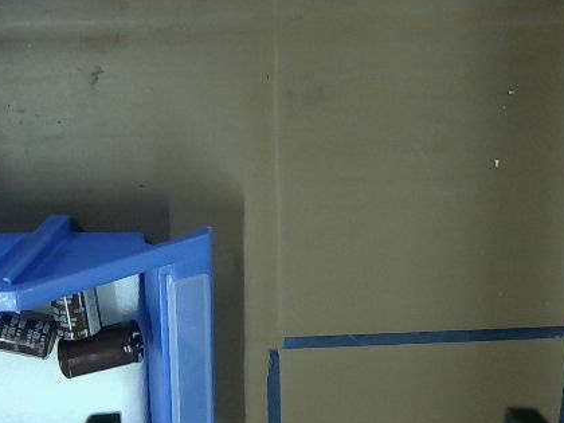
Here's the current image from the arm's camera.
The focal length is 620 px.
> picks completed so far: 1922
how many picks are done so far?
1922 picks
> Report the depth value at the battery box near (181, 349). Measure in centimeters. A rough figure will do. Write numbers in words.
forty centimetres
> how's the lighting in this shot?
It's fairly dim, with darker shadowed areas on the left.
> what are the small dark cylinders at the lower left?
They look like batteries with dark wrappers.
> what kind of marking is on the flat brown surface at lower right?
blue tape lines
